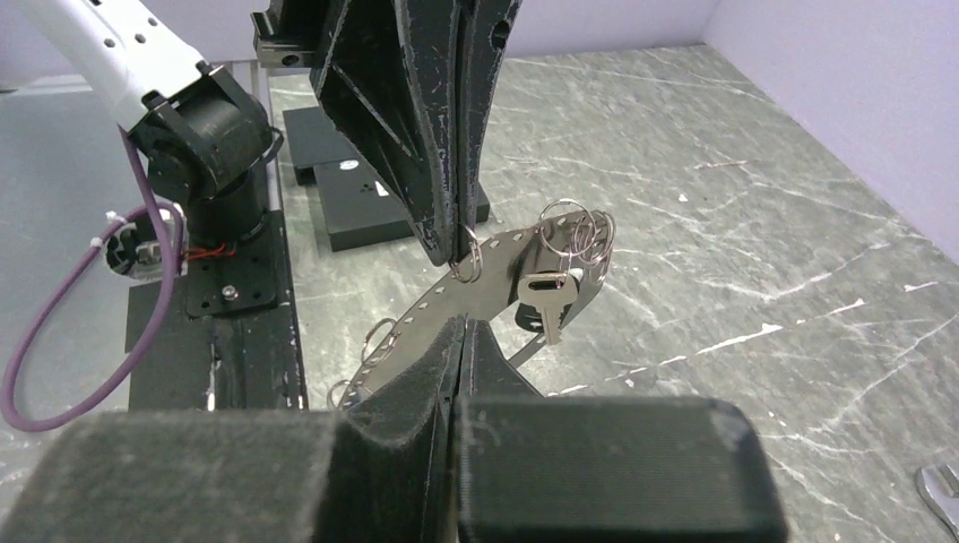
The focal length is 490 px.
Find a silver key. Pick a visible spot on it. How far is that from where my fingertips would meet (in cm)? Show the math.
Where the fingertips would meet: at (469, 331), depth: about 14.9 cm
Silver key: at (547, 289), depth: about 20.1 cm
Ahead = object depth - fingertip depth = 20.1 - 14.9 = 5.2 cm
Right of the fingertips: about 3.0 cm
Down from the fingertips: about -1.1 cm
Distance = sqrt(ahead^2 + right^2 + down^2) = sqrt(5.2^2 + 3.0^2 + (-1.1)^2) = 6.1 cm
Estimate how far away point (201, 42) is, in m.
0.623
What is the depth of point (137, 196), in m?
0.475
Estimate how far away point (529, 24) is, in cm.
72.1
